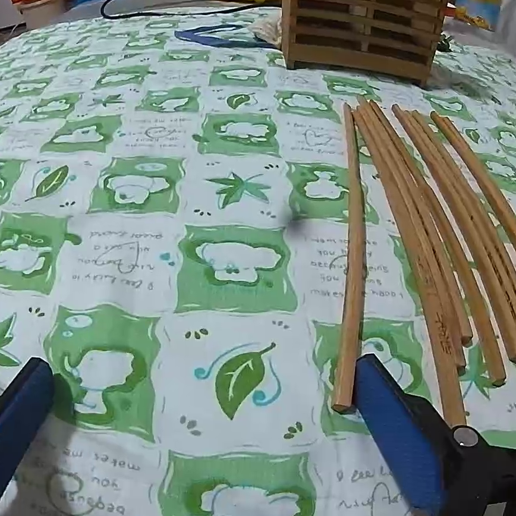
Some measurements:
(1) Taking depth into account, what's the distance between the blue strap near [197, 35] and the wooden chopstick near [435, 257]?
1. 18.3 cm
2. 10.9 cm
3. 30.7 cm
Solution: 3
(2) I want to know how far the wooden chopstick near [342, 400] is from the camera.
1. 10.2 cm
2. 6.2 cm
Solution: 1
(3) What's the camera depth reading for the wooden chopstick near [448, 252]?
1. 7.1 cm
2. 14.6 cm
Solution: 2
